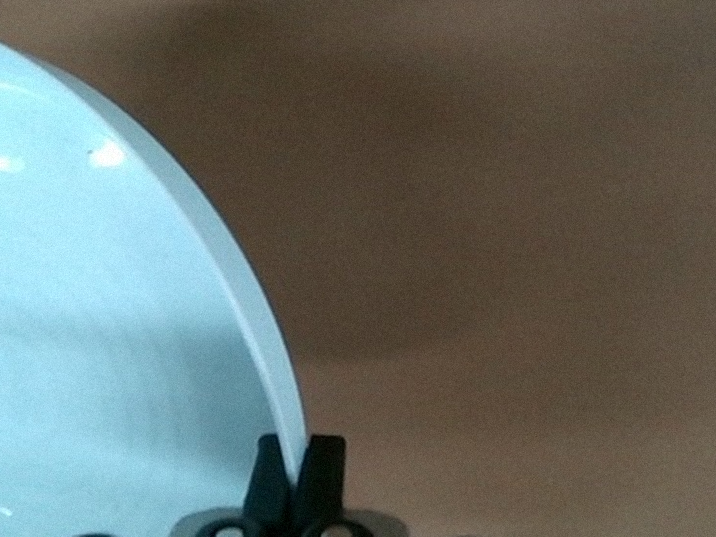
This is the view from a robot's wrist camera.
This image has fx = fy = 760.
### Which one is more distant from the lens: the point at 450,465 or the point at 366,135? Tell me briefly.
the point at 450,465

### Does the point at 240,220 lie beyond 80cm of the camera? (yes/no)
no

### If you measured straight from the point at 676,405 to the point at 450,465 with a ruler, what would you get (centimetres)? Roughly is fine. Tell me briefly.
approx 13cm

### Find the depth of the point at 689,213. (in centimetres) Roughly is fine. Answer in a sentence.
I'd estimate 36cm.

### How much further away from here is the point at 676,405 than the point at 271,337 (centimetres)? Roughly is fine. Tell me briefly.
27cm.

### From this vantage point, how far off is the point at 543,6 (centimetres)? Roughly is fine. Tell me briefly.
Roughly 32cm.

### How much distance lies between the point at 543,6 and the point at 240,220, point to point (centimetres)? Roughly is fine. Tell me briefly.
Looks like 18cm.

